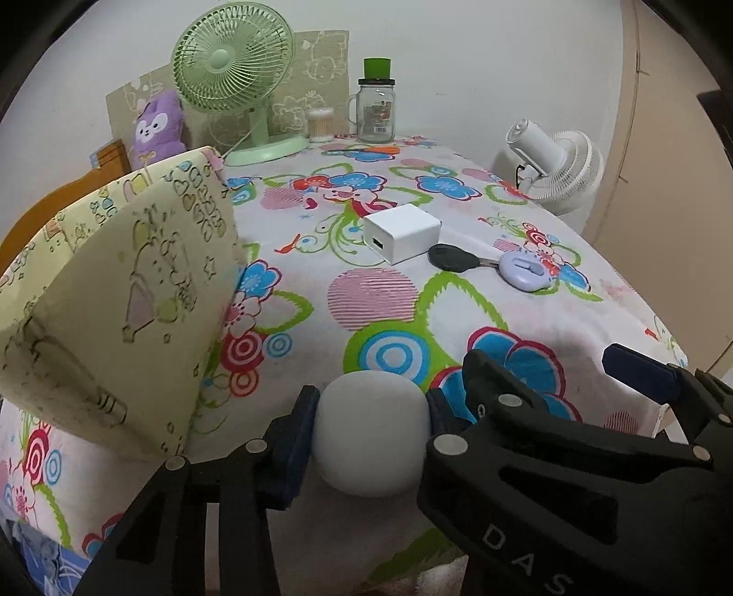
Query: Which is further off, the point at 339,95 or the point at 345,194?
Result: the point at 339,95
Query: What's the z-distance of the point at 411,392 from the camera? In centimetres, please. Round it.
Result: 11 centimeters
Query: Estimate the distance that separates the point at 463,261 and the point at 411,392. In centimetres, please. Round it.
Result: 13 centimeters
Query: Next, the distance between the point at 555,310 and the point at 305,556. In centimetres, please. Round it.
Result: 20 centimeters
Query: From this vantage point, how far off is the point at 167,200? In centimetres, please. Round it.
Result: 9 centimeters
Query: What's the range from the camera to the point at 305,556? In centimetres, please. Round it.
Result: 8 centimeters
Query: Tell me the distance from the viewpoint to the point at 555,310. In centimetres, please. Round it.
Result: 17 centimeters
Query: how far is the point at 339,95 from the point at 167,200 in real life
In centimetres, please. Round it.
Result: 61 centimeters
